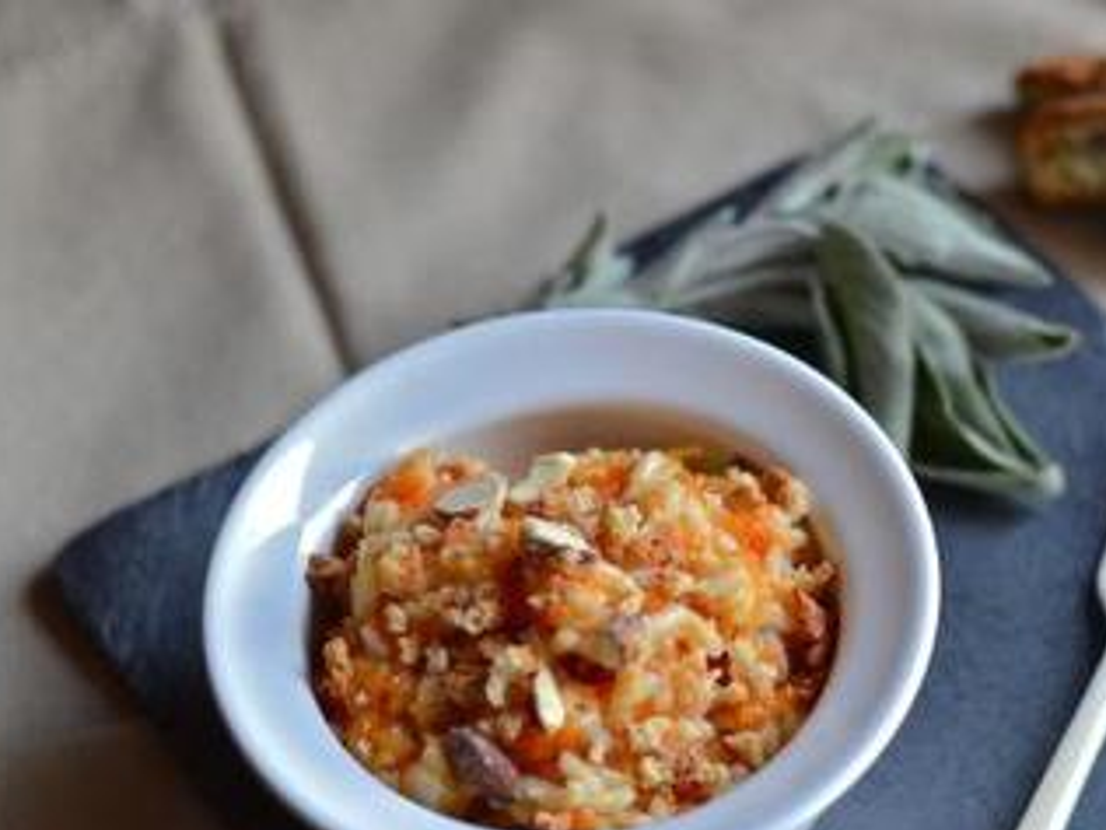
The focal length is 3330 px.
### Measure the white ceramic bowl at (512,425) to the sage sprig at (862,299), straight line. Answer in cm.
~7.8 centimeters.

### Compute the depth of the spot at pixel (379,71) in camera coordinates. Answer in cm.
~71.1 centimeters.

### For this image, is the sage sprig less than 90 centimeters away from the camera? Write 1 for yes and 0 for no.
1

